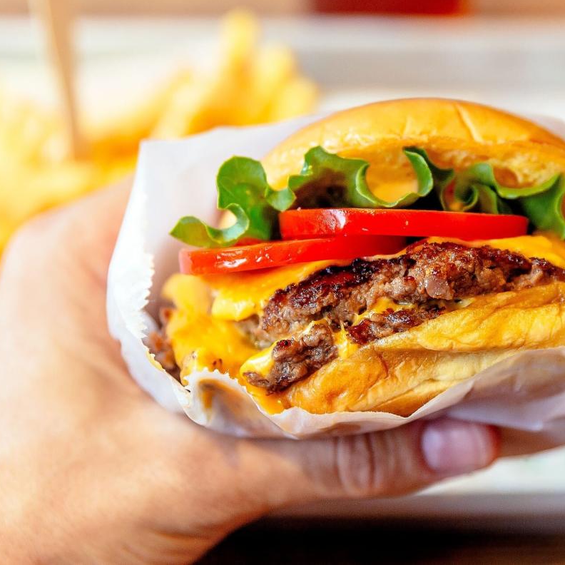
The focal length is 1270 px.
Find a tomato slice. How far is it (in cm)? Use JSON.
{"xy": [399, 224], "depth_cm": 27.7}
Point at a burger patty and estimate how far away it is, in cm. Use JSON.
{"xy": [402, 284], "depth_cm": 27.6}
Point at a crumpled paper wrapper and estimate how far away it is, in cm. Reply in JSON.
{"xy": [470, 399], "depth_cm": 29.0}
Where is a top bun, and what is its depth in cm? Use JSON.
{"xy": [456, 151], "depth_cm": 28.5}
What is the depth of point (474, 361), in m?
0.282
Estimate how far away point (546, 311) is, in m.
0.278
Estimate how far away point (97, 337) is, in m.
0.313
